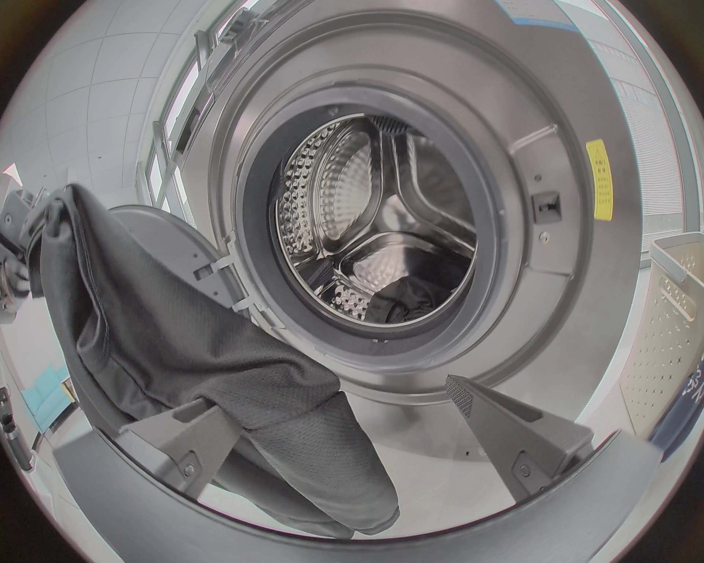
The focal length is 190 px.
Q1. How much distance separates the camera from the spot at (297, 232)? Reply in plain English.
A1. The spot at (297, 232) lies at roughly 49.6cm from the camera.

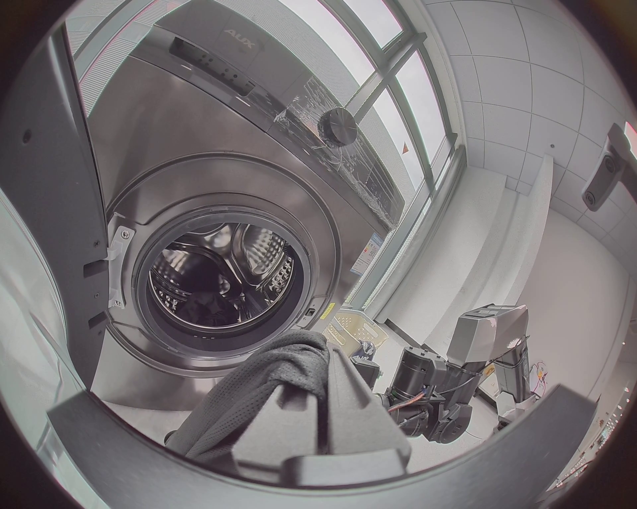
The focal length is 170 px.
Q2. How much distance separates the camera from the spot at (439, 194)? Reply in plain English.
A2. The spot at (439, 194) lies at roughly 190.8cm from the camera.

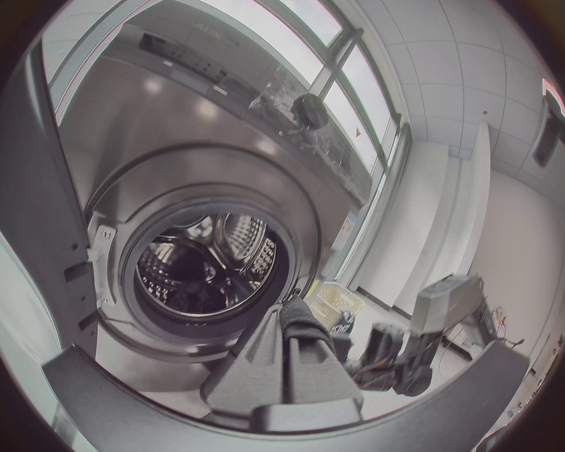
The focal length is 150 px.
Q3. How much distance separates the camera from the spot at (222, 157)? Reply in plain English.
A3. The spot at (222, 157) lies at roughly 17.5cm from the camera.

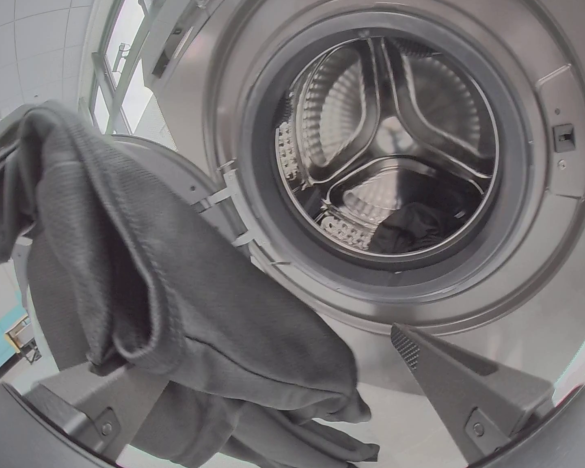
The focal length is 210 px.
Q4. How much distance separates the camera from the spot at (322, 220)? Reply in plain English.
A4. The spot at (322, 220) lies at roughly 56.0cm from the camera.

